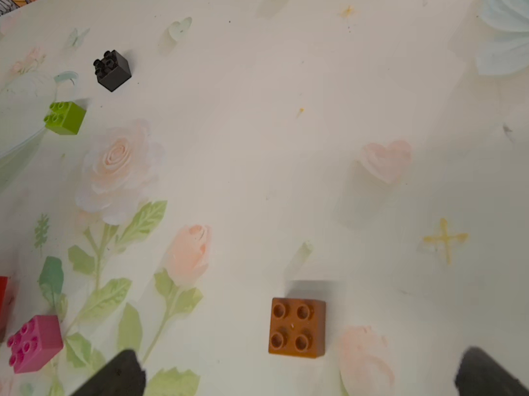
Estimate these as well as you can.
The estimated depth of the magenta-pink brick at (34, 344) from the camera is 27.4cm.
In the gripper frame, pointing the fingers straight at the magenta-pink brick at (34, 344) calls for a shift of 22.5cm to the left and 15.4cm down.
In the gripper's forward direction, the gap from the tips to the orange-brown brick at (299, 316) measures 8.4cm.
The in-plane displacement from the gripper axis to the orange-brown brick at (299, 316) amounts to 0.1cm to the left and 7.8cm down.
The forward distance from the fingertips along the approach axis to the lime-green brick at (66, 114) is 30.7cm.
